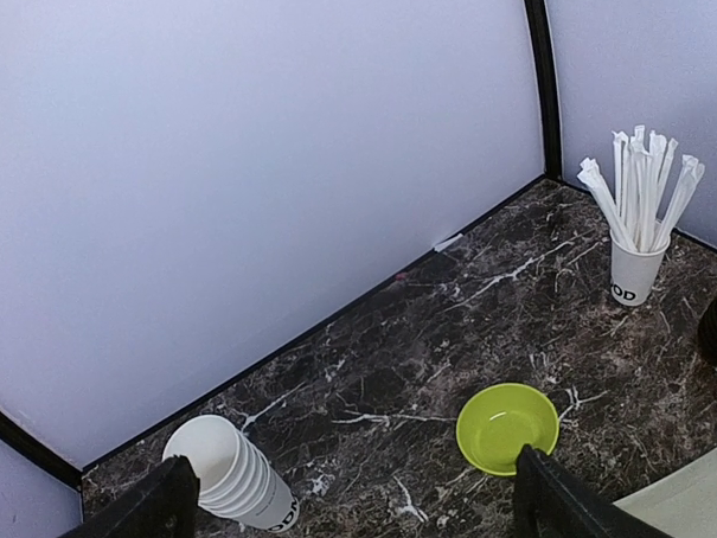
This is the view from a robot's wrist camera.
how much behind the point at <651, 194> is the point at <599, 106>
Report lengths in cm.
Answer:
22.5
